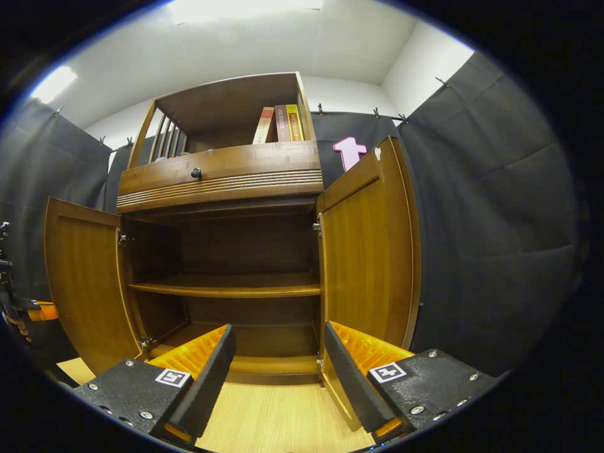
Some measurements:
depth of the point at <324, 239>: 17.2 inches.
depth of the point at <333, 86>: 76.7 inches.
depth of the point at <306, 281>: 22.2 inches.
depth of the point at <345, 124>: 45.4 inches.
